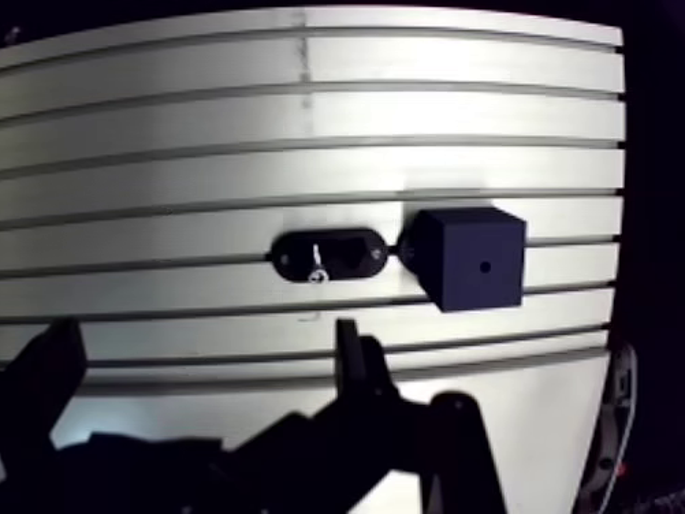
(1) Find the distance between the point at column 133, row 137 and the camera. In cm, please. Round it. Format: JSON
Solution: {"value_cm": 43}
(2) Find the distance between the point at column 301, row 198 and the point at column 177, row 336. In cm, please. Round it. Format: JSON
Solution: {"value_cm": 18}
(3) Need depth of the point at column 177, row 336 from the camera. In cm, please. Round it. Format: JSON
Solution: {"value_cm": 48}
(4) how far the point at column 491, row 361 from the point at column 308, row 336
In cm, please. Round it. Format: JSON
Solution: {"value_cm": 20}
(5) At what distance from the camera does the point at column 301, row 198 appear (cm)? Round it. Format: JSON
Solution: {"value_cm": 47}
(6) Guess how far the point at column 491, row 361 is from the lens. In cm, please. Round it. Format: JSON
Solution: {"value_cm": 53}
